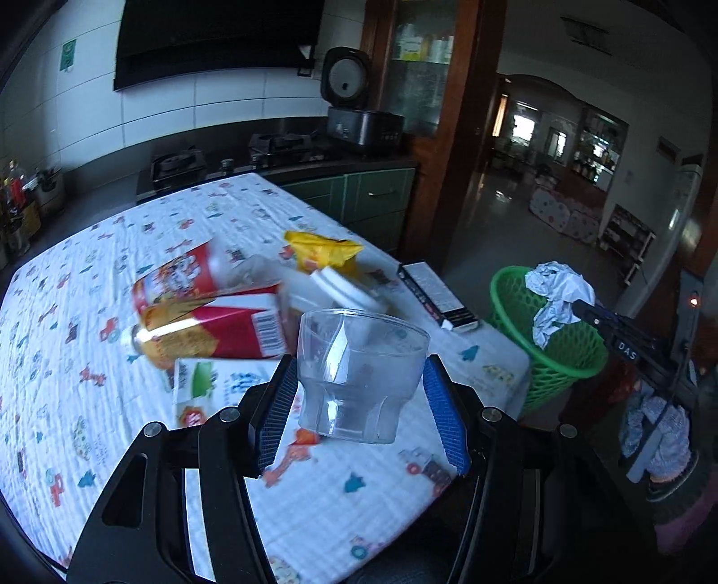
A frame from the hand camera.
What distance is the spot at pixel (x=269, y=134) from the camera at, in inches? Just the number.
40.8
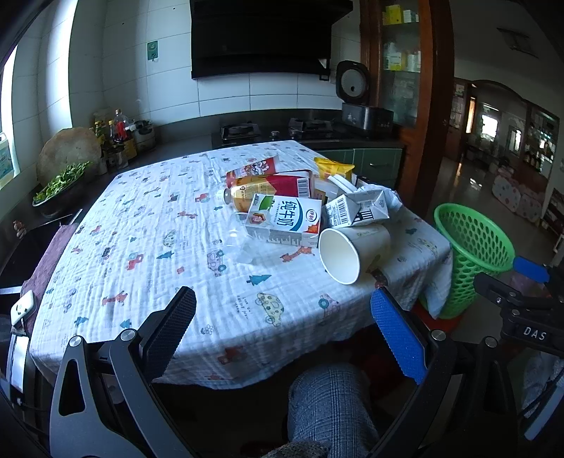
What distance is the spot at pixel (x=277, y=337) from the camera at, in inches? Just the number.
9.0
